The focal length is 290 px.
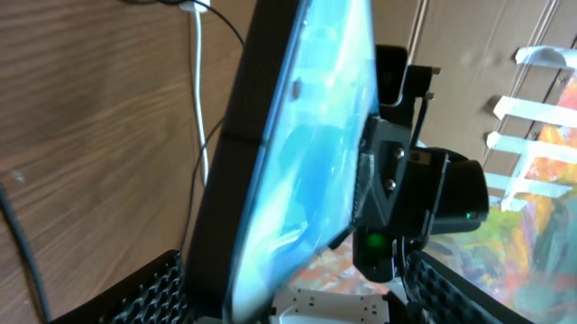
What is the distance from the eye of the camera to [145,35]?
0.343m

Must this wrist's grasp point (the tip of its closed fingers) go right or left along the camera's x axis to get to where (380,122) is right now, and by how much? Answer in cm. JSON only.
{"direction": "right", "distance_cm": 4.9}

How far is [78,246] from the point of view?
27.9 centimetres

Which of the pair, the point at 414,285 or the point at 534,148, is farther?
the point at 534,148

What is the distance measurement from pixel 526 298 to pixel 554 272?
0.164m

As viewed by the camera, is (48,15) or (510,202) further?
(510,202)

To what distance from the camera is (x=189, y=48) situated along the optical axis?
17.91 inches

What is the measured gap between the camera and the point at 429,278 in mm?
80

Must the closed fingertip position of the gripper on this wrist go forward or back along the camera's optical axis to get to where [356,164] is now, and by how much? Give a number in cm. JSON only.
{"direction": "forward", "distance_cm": 5.4}

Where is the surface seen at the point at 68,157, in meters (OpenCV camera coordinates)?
(-0.195, -0.005, 0.256)

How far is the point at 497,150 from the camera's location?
0.917 meters

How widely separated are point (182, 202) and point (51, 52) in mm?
302

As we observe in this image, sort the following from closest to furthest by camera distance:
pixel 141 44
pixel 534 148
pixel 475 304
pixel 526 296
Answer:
1. pixel 475 304
2. pixel 141 44
3. pixel 534 148
4. pixel 526 296

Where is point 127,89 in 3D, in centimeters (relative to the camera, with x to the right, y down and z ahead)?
(-18.0, -8.1, 32.4)

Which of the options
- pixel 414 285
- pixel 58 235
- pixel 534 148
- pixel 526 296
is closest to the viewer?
pixel 414 285

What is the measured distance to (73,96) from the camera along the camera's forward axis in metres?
0.254

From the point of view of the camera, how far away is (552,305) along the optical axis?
1188mm

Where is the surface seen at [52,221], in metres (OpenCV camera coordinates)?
(-0.203, 0.051, 0.248)

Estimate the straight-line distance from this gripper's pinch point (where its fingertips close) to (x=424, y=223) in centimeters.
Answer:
12.9

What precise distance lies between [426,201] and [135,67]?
1.078 ft

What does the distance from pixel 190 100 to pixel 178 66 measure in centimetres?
6.5

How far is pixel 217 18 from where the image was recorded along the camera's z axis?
54.9cm

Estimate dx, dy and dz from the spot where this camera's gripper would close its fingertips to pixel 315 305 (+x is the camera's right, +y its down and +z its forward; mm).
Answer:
(45, 210, 400)

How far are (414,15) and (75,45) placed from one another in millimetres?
788

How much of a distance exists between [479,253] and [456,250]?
0.083 metres

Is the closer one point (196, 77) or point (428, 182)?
point (428, 182)

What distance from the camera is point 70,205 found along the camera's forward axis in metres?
0.264
